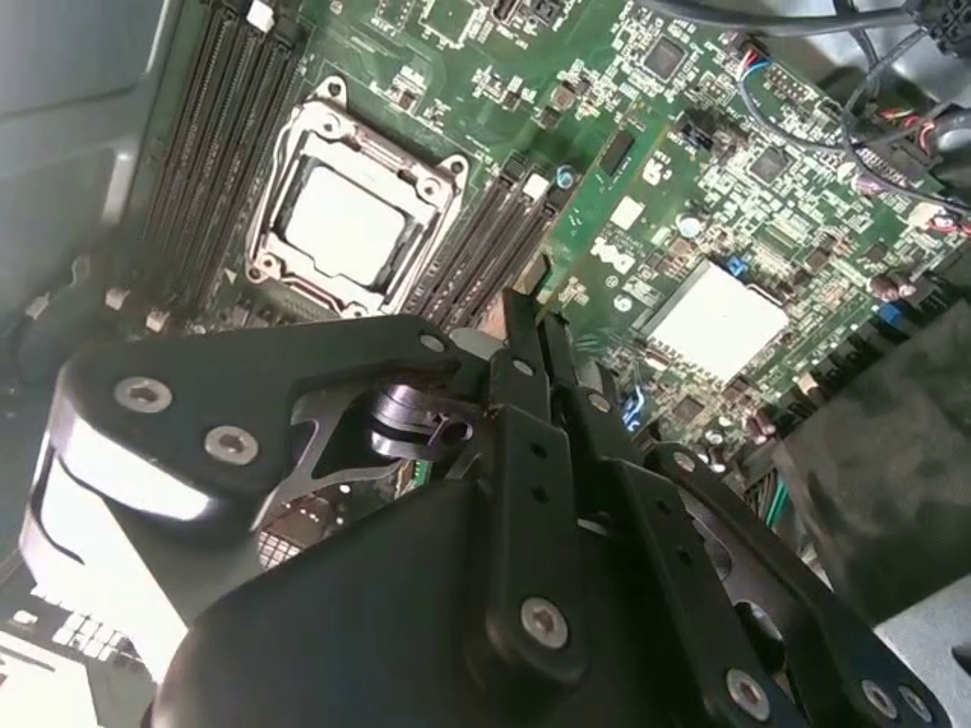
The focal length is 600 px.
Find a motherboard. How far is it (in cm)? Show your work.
Position in the image: (568, 150)
Opposite edges: (158, 109), (903, 287)
Size in pixels = √((903 − 158)² + (287 − 109)²) = 766 px
True size ≈ 31.4 cm
Depth = focal length × true size ÷ size in pixels = 600 × 31.4 ÷ 766 = 24.6 cm
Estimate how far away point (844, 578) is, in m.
0.21
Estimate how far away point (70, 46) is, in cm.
18.7
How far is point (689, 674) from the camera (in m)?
0.07
